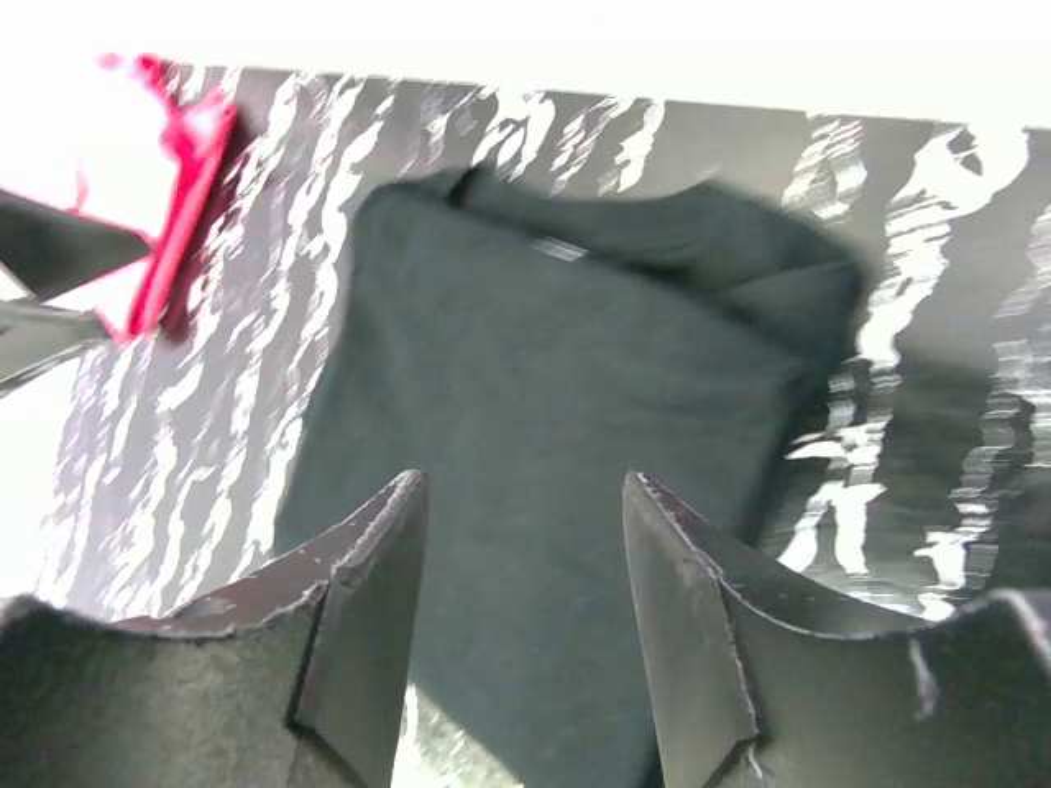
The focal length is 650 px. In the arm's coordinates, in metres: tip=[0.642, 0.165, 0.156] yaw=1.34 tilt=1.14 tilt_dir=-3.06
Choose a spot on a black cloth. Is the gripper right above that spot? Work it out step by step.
Black cloth: pixel (537, 348)
Where the gripper would land: (719, 494)
Error right in the picture ~ -0.087 m
Error up in the picture ~ 0.075 m
Picture right, in the arm's axes = (cos(yaw), sin(yaw)) = (cos(1.34), sin(1.34)) = (0.229, 0.973)
Picture up, in the arm's axes = (-sin(yaw), cos(yaw)) = (-0.973, 0.229)
Move = error right * picture right + error up * picture up = -0.087 * (0.229, 0.973) + 0.075 * (-0.973, 0.229) = (-0.093, -0.067) m
New position = tip + move = (0.642, 0.165) + (-0.093, -0.067) = (0.549, 0.098) m
Length of the move = sqrt((-0.093)**2 + (-0.067)**2) = 0.115 m
Lined up (within 0.02 m)? 0.115 >= 0.02, so no
